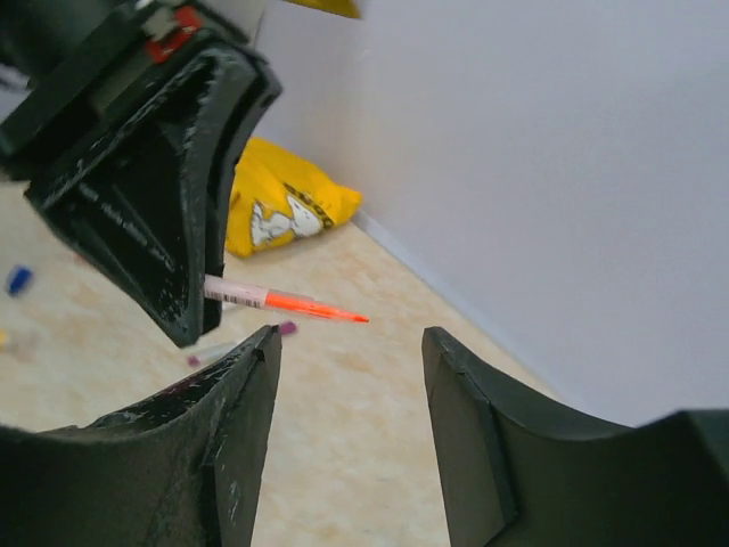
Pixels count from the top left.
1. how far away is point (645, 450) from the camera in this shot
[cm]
4.2 cm
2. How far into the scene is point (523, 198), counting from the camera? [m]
0.672 m
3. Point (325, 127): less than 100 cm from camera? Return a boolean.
True
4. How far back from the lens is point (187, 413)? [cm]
7.9 cm
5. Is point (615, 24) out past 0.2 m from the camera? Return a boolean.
True
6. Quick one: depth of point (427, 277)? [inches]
31.1 in
